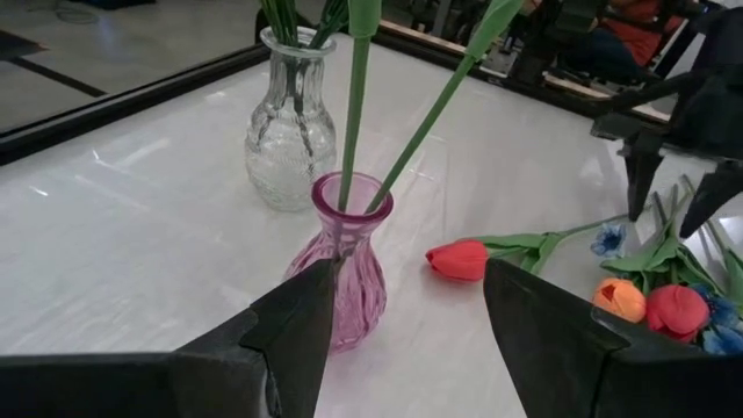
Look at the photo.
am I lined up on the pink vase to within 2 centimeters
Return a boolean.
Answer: False
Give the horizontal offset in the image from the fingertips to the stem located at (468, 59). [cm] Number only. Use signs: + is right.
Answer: 2.3
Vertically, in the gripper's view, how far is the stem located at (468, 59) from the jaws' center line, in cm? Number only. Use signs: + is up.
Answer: 6.1
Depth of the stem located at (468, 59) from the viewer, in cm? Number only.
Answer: 13.5
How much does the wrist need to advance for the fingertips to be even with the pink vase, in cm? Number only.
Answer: 6.3
